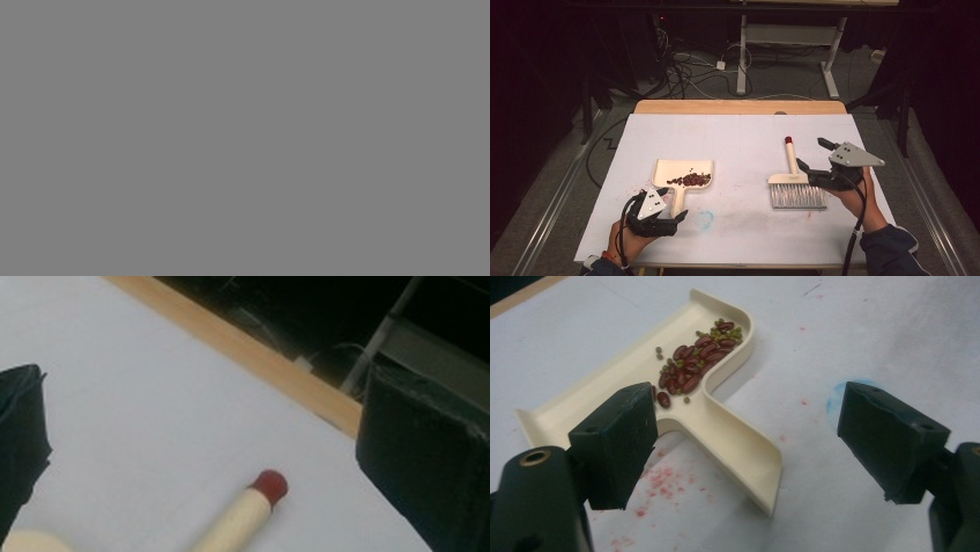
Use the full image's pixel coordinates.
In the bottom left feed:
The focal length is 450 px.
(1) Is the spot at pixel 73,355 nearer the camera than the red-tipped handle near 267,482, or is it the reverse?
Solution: the red-tipped handle near 267,482
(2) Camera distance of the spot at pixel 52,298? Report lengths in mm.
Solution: 417 millimeters
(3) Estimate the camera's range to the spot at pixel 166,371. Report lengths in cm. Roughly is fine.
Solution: 39 centimeters
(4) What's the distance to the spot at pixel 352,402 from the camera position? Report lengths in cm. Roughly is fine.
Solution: 50 centimeters
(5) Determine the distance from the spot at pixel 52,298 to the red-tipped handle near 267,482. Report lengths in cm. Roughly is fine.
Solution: 28 centimeters
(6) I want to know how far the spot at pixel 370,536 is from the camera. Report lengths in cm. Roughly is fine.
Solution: 34 centimeters
